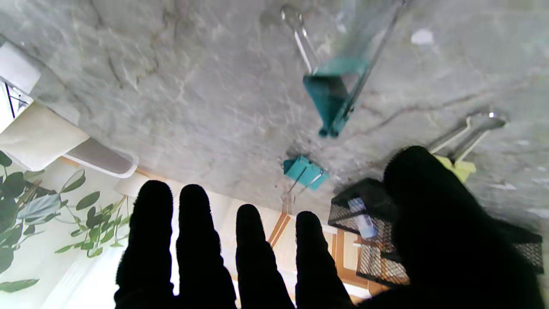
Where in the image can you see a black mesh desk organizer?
(372, 213)

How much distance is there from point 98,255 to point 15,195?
0.791 feet

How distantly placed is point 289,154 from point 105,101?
0.749 ft

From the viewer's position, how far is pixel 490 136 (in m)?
0.144

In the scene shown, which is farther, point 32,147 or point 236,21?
point 32,147

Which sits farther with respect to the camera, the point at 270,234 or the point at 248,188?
the point at 270,234

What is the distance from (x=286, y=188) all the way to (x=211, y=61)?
0.260 meters

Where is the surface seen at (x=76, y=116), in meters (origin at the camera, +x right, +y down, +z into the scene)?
(-0.301, -0.063, 0.364)

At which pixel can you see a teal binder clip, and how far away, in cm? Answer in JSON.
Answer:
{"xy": [306, 172], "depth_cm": 26.0}

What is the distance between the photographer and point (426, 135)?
161 millimetres

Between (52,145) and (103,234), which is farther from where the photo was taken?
(52,145)

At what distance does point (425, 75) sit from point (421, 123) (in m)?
0.043

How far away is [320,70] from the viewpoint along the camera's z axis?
0.454 feet

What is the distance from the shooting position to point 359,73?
0.132 metres

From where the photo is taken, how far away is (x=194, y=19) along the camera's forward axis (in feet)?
0.435

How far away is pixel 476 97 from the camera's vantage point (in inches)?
4.82

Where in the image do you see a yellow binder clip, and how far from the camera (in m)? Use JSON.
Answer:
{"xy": [460, 167], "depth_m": 0.174}

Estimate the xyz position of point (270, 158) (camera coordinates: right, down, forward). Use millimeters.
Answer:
(2, 2, 282)

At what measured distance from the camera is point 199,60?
0.162m

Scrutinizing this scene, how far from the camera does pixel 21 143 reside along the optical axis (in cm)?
55.0
